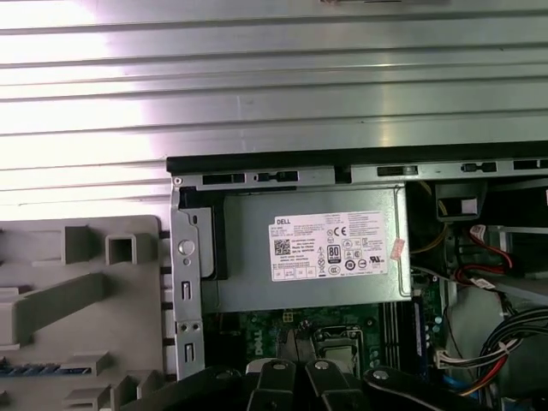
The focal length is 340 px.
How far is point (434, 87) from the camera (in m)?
0.39
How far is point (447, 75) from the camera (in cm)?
39.5
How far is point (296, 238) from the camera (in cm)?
22.5
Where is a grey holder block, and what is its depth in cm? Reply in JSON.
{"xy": [135, 248], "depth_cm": 33.3}
